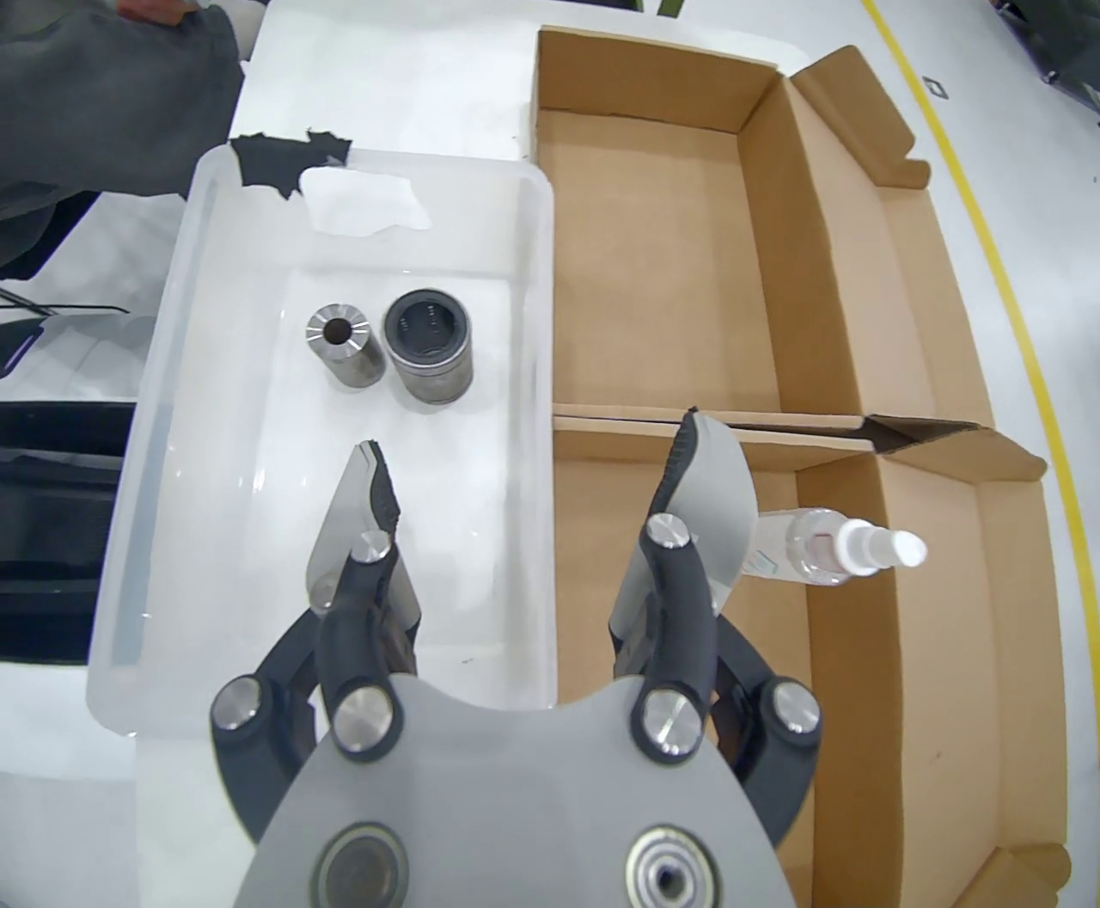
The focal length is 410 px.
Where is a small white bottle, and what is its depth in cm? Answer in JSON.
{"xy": [819, 547], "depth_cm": 19.4}
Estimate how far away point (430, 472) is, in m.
0.289
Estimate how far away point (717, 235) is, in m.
0.359
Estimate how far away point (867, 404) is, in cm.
26.4
